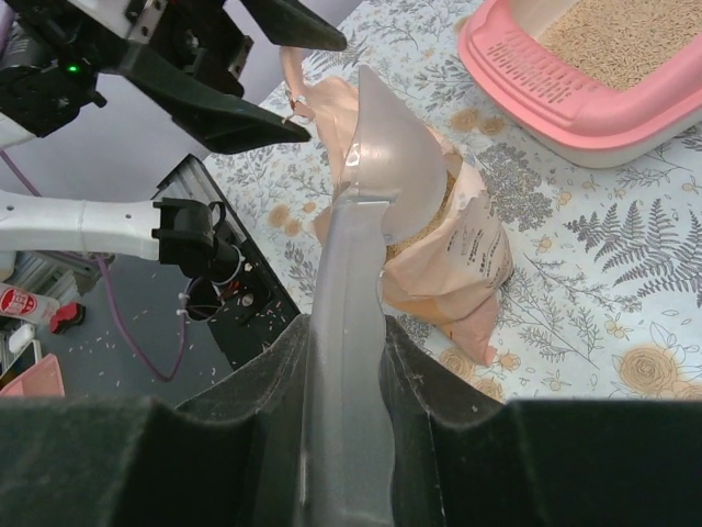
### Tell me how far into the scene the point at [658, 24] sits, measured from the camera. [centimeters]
The point at [658, 24] sits about 47.7 centimeters away.

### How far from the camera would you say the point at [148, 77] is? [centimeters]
Roughly 26.3 centimeters from the viewpoint.

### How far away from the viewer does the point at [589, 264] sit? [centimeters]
It's about 43.4 centimeters away.

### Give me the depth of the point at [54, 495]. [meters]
Approximately 0.030 meters.

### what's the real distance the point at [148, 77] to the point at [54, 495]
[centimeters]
~28.8 centimeters

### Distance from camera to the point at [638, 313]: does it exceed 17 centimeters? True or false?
true

